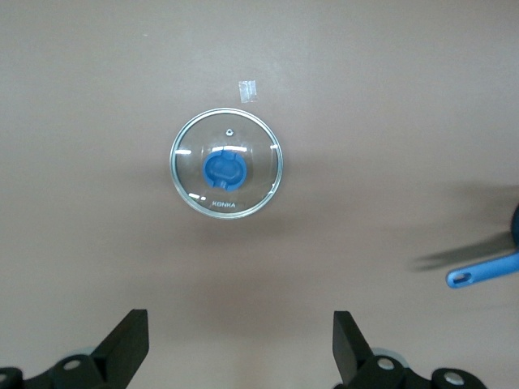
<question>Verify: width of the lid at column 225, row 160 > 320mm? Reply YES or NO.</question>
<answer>NO</answer>
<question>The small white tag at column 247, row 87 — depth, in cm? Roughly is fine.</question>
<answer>45</answer>
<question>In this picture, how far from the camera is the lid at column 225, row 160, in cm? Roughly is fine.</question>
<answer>47</answer>
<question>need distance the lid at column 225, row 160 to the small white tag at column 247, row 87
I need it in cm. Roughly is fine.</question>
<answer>11</answer>
